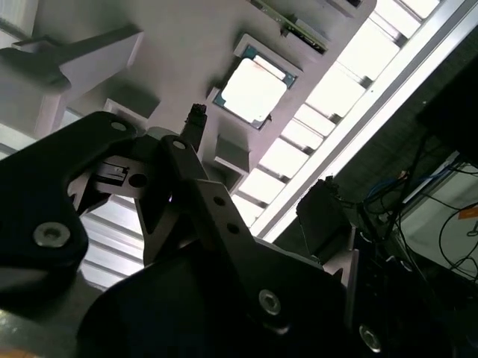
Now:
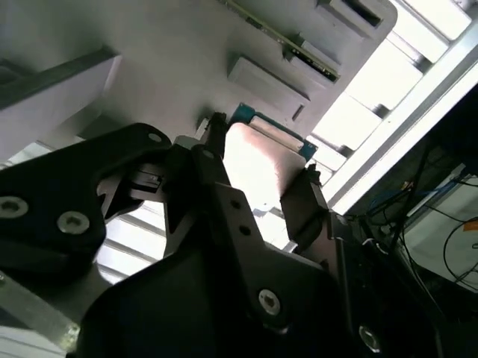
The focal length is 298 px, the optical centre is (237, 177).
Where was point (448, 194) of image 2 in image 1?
[444, 182]
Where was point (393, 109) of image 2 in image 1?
[375, 79]
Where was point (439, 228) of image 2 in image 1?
[435, 216]
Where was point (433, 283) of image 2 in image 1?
[429, 271]
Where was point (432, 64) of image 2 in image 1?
[408, 39]
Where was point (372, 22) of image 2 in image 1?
[354, 3]
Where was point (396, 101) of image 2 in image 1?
[377, 73]
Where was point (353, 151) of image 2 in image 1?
[342, 118]
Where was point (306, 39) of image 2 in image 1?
[300, 17]
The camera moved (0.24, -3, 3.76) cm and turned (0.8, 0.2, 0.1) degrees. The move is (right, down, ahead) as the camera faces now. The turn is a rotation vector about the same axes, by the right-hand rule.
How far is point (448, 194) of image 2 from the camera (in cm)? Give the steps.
Same point in image 1: (444, 182)
Lens distortion: small
Without the rotation = (444, 182) rotated by (-0.8, -0.2, -0.1) degrees = (443, 186)
Disparity in y = 186 − 194 = -8 px, too small to triangulate
Depth ≈ 109.8 cm
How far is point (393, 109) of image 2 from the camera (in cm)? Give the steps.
Same point in image 1: (375, 79)
Lens distortion: small
Without the rotation = (375, 79) rotated by (-0.8, -0.2, -0.1) degrees = (373, 84)
Disparity in y = 84 − 109 = -25 px
Pixels from centre = 84 − 177 = -93 px
Depth = (focal length × move down − pixels from centre × move ahead) / disparity = (298 × (-3) − (-93) × 3.76) / (-25) = (-894 − (-349.68)) / (-25) = -544.32 / (-25) = 21.8 cm
